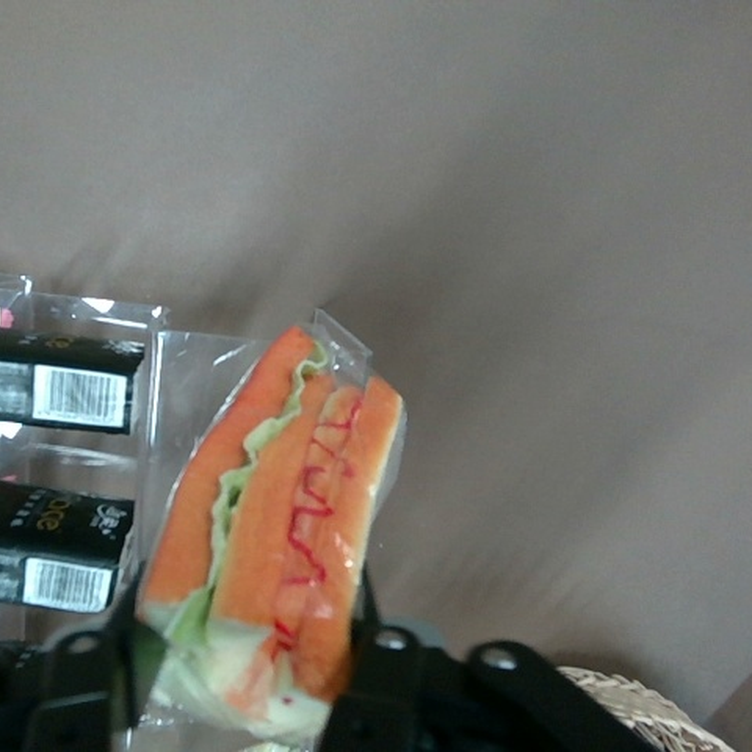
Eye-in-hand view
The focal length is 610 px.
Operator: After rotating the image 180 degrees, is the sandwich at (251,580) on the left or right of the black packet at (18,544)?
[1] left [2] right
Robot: 1
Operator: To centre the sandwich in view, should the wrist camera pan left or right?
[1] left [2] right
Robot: 1
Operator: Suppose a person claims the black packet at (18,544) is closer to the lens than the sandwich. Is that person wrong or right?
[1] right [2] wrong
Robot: 2
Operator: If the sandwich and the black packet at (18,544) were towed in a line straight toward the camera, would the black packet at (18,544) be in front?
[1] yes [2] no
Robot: 2
